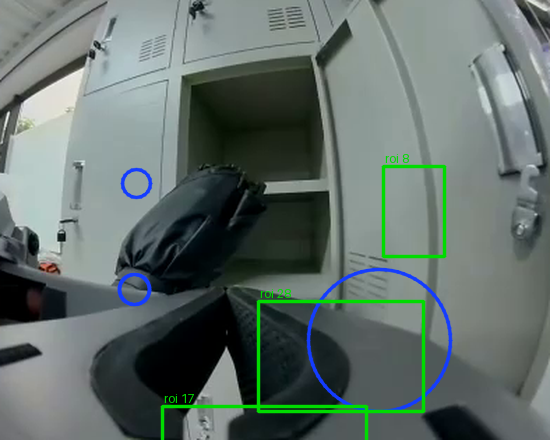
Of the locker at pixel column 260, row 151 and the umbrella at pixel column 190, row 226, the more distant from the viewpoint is the locker.
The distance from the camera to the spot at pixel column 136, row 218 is 32 cm.
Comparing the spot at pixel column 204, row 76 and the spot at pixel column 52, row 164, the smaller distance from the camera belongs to the spot at pixel column 204, row 76.
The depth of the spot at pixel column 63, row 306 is 7 cm.
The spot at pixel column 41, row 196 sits 112 cm from the camera.
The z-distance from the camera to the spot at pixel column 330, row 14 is 29 cm.
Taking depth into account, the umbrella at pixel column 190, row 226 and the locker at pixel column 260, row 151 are 63 cm apart.
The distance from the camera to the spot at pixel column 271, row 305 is 10 cm.
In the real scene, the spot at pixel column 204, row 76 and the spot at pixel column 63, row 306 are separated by 40 cm, point to point.
